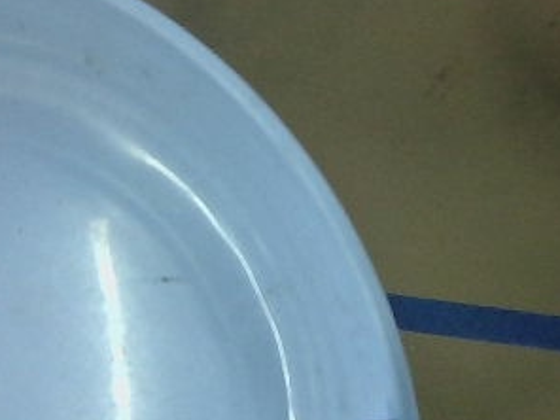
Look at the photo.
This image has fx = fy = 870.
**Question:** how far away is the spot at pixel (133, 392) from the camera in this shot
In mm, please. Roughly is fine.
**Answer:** 207 mm

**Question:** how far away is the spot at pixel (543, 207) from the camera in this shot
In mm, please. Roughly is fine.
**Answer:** 231 mm

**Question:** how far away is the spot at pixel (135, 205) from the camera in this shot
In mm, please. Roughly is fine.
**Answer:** 196 mm

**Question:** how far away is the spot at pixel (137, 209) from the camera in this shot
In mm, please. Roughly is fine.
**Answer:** 196 mm

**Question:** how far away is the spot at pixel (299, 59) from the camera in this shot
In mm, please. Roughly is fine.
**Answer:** 233 mm

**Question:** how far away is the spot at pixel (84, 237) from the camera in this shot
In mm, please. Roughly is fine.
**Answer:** 204 mm

